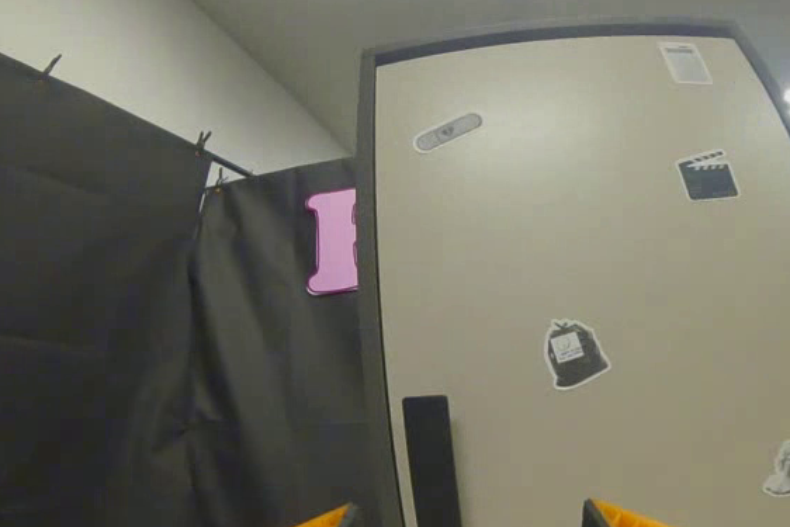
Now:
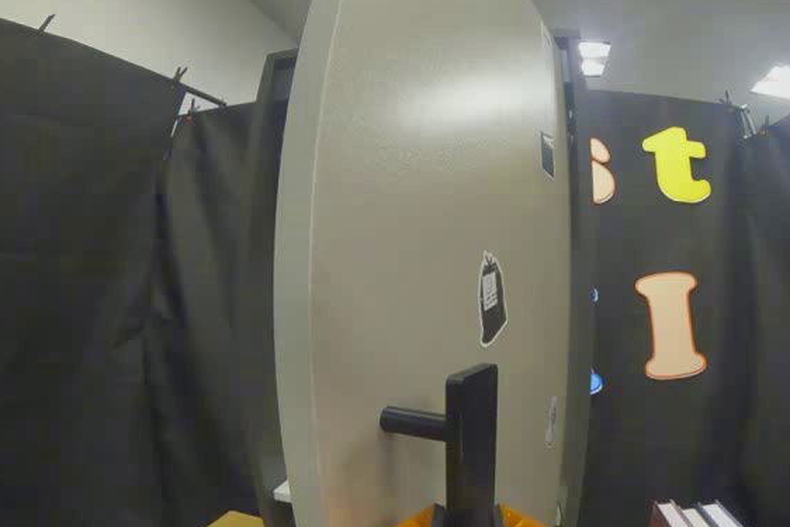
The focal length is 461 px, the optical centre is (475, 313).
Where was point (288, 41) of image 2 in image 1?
[311, 118]
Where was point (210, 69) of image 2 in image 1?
[233, 138]
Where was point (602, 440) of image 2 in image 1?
hidden
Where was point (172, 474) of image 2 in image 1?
out of view
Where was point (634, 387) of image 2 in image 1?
hidden
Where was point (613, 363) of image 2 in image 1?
hidden
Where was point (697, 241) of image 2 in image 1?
out of view
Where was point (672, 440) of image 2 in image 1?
out of view
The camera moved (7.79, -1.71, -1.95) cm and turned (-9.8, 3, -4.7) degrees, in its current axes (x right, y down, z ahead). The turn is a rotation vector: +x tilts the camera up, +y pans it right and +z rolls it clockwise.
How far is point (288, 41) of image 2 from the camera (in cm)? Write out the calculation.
In image 1: (311, 118)
Lens distortion: too large to triangulate
Depth: about 208.3 cm
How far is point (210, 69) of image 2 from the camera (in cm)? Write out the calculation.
In image 1: (233, 138)
Lens distortion: too large to triangulate
Depth: about 144.4 cm
